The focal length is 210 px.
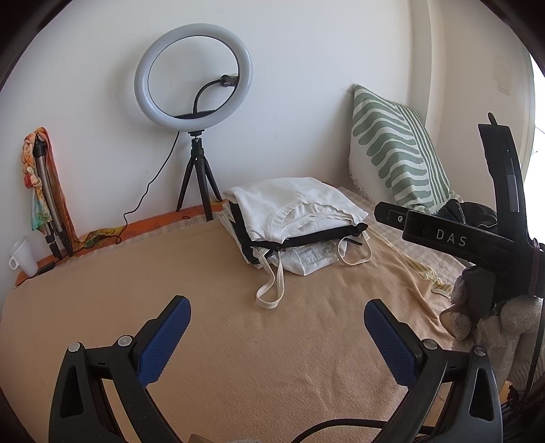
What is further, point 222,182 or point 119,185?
point 222,182

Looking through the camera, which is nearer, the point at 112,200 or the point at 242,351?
the point at 242,351

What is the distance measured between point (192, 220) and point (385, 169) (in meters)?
0.607

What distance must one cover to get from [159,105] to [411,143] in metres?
0.852

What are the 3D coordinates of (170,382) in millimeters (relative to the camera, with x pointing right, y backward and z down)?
(-127, -185, 179)

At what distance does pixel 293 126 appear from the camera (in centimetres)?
57.6

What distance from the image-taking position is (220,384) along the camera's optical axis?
0.641 ft

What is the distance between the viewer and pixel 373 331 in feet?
0.293

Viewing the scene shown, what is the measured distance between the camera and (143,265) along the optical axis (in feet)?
1.130

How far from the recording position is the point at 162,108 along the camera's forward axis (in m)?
0.365

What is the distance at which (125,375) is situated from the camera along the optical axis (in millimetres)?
44

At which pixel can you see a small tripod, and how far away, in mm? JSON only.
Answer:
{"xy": [197, 163], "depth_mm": 437}

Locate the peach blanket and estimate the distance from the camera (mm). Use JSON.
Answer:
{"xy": [237, 341], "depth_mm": 246}

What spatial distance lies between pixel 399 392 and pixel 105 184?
695mm

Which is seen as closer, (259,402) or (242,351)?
(259,402)

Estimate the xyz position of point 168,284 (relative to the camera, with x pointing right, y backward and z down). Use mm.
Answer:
(-180, -315, 82)

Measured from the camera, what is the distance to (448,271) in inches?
14.39

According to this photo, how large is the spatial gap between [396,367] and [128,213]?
1.952ft

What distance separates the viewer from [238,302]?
0.299m

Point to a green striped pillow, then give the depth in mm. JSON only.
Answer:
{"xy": [395, 146], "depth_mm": 560}

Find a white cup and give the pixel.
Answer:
(22, 255)
